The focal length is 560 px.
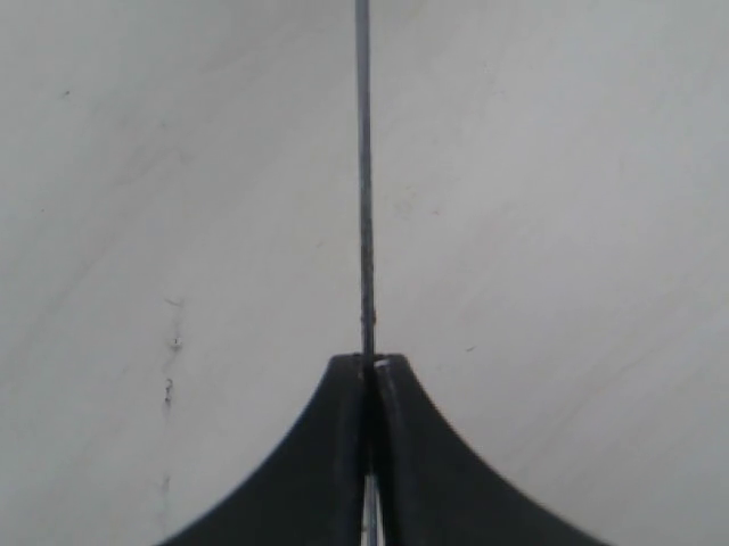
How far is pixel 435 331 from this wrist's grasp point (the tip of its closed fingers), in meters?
0.137

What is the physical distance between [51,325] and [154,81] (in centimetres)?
13.1

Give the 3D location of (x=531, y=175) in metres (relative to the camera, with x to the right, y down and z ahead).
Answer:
(0.072, -0.030, 0.238)

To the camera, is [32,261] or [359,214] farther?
[32,261]

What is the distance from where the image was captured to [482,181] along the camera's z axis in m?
0.241

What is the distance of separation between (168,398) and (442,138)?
0.181 metres

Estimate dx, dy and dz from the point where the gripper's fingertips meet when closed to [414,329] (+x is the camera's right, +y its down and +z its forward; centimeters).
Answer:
(2.2, 0.5, 13.5)

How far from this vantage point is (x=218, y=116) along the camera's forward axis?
0.829 feet

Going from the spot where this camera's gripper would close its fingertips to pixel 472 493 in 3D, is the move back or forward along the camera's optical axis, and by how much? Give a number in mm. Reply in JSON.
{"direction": "back", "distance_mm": 51}

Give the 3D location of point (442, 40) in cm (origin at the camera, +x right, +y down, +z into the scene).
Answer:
(3.3, -8.6, 23.4)

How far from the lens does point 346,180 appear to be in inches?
9.82

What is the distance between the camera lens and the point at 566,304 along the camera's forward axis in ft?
0.797

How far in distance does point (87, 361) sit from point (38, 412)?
0.133 ft

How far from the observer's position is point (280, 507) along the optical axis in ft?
0.214

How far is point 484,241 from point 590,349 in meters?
0.065

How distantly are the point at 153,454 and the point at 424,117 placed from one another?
21.0 cm

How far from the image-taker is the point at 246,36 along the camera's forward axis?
245mm

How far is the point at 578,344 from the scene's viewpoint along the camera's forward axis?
24.5cm

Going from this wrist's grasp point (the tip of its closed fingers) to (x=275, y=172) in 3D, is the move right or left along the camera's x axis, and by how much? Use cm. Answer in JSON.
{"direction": "left", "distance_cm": 4.1}

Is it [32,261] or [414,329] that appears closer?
[414,329]

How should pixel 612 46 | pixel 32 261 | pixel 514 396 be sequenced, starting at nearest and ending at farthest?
pixel 612 46
pixel 514 396
pixel 32 261

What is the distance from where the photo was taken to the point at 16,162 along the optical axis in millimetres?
269

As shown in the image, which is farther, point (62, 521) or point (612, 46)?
point (62, 521)

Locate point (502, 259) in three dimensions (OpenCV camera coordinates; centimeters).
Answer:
(6.1, 0.5, 24.4)

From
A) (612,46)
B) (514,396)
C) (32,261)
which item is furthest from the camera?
(32,261)

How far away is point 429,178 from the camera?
244mm

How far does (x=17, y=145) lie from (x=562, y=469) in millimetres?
292
